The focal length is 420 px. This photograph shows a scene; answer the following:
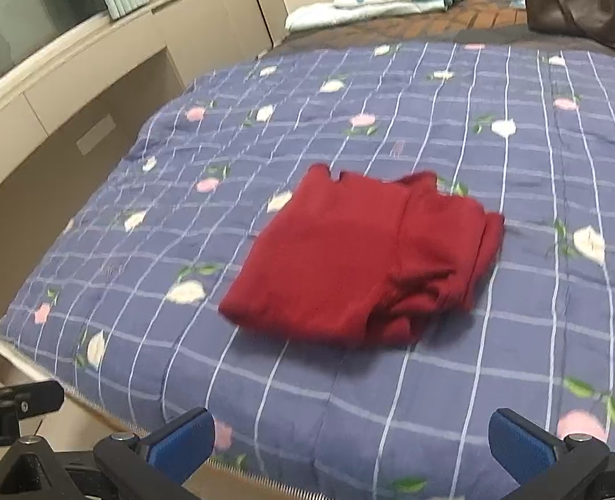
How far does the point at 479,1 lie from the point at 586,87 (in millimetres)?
1009

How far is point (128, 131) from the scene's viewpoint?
2101 mm

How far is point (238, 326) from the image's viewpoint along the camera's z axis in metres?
0.46

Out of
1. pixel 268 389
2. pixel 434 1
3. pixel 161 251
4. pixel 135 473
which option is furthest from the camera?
pixel 434 1

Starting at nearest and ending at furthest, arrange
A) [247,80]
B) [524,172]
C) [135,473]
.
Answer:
1. [135,473]
2. [524,172]
3. [247,80]

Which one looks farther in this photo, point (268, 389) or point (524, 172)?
point (524, 172)

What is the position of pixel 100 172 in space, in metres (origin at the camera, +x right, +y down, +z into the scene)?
(-1.071, -0.428, 1.997)

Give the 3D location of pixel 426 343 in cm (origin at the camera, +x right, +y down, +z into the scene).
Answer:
(11.7, 9.1, 39.9)

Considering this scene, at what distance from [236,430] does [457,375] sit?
23.7 cm

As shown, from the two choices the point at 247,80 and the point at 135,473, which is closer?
the point at 135,473

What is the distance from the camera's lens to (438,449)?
12.74 inches

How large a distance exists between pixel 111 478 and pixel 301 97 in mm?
946

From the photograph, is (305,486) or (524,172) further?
(524,172)

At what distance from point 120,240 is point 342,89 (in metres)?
0.56

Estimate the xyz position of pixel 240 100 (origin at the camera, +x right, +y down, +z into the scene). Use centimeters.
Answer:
(-17.2, -37.7, 101.6)

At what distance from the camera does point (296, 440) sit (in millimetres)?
385

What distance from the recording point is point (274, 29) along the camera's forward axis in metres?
2.28

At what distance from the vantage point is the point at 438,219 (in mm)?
464

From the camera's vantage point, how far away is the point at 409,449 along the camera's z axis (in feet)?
1.09

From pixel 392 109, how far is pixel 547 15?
0.73m

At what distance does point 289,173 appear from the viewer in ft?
2.36

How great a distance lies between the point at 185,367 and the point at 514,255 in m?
0.41

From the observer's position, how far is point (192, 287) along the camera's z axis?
575 millimetres
